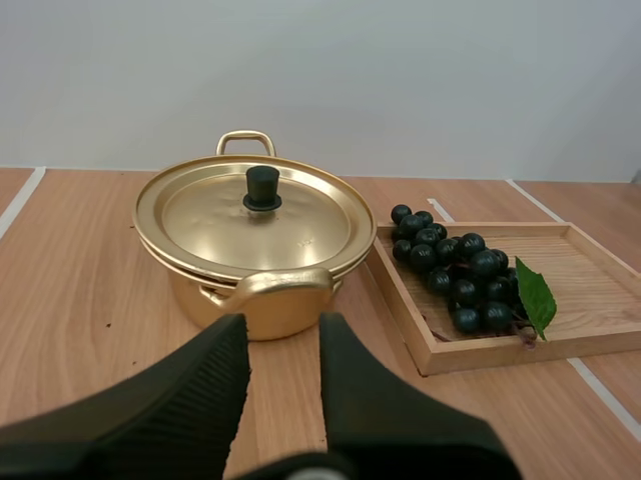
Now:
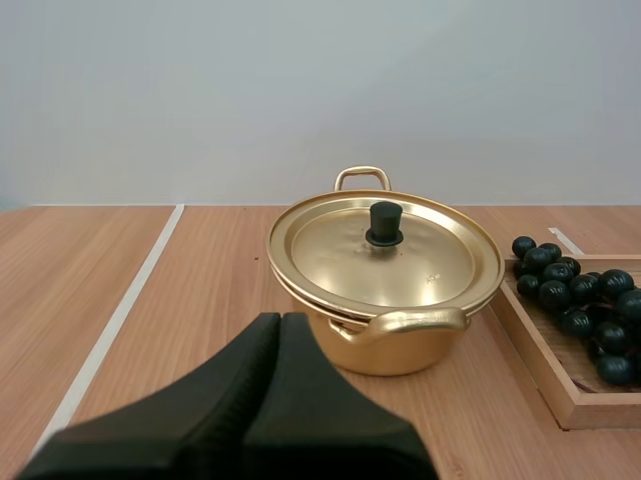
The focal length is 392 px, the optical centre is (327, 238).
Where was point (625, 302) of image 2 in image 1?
[477, 261]
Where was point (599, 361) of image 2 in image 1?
[455, 314]
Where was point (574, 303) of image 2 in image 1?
[439, 264]
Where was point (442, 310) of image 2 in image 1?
[308, 270]
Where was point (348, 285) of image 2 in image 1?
[221, 250]
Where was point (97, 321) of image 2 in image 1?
out of view
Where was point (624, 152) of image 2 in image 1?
[491, 131]
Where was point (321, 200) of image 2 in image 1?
[197, 164]
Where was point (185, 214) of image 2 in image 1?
[47, 178]
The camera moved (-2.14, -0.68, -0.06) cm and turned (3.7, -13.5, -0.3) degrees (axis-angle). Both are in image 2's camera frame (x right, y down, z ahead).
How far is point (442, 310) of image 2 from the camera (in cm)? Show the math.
Match in image 1: (308, 270)
Lens distortion: small
Without the rotation = (308, 270) rotated by (-3.7, 13.5, 0.3) degrees = (401, 297)
Parallax in x = 401 − 442 = -41 px
Pixels from centre = 401 − 327 = 74 px
Depth = (focal length × move right − pixels from centre × move ahead) ÷ parallax = (392 × (-2.14) − 74 × (-0.06)) ÷ (-41) = (-838.88 − (-4.44)) ÷ (-41) = -834.44 ÷ (-41) = 20.4 cm
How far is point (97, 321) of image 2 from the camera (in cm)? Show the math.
Match in image 1: out of view, so can't triangulate
Estimated depth ≈ 31.3 cm
